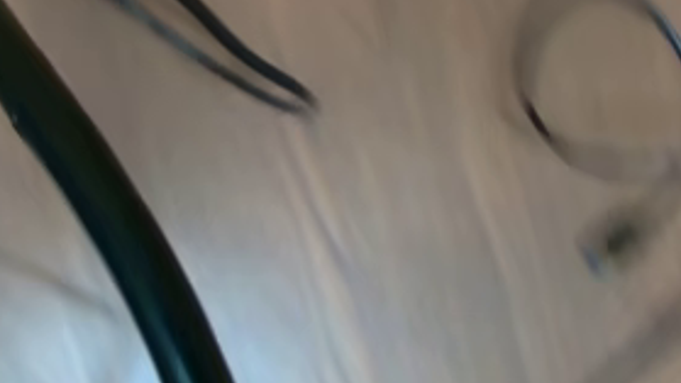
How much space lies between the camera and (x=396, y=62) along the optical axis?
1.358 ft

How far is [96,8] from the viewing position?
14.31 inches

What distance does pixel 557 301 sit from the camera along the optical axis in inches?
17.60

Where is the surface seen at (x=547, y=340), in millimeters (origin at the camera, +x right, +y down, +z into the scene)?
(115, 84, 445)

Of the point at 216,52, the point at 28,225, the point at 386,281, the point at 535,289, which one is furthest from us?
the point at 535,289

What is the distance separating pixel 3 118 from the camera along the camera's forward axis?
1.146 ft

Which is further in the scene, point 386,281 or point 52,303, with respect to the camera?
point 386,281

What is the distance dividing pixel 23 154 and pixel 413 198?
0.19 m

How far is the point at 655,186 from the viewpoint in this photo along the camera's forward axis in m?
0.47

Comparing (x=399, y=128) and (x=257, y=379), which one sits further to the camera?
(x=399, y=128)

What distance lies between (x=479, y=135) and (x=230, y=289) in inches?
6.14

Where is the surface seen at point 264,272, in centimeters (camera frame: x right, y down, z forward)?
(-3.8, 4.0, 39.0)

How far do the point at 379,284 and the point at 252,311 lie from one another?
0.225ft

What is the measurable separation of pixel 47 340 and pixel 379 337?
0.542 feet

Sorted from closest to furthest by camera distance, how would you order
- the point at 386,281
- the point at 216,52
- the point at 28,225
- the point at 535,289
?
the point at 28,225, the point at 216,52, the point at 386,281, the point at 535,289

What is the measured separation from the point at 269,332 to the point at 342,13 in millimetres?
163

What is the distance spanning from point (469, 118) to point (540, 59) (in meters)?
0.05

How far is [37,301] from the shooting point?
0.35m

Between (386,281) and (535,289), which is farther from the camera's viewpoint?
(535,289)

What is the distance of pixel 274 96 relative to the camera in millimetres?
392

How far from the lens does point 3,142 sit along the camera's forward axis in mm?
349

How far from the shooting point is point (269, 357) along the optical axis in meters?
0.39

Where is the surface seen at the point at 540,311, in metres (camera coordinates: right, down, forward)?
(0.111, 0.067, 0.443)
